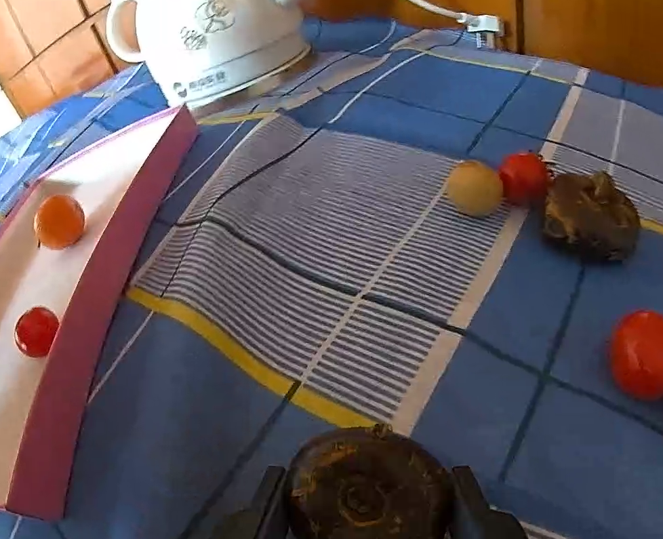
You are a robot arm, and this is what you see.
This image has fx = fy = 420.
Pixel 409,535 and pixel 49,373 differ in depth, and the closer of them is pixel 409,535.
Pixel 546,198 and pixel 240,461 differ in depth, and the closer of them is pixel 240,461.
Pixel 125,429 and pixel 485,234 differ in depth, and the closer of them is pixel 125,429.
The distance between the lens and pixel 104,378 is 0.168 m.
